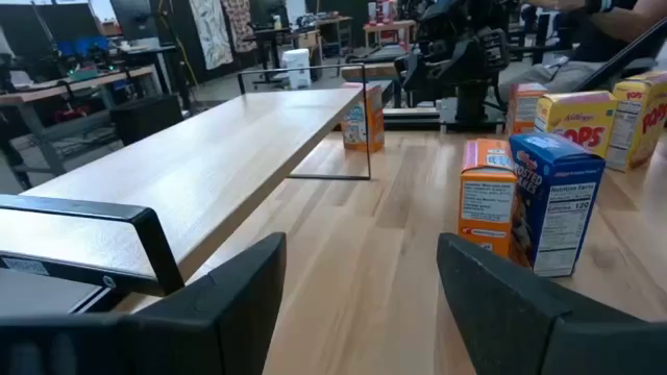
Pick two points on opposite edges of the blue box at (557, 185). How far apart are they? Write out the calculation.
True size: about 12.8 cm
Endpoints: (556, 136), (559, 276)
Apparent size = sqrt((559 - 556)^2 + (276 - 136)^2) = 140 px
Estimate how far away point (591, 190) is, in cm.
27.0
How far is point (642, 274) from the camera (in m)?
0.31
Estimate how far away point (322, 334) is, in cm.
29.3
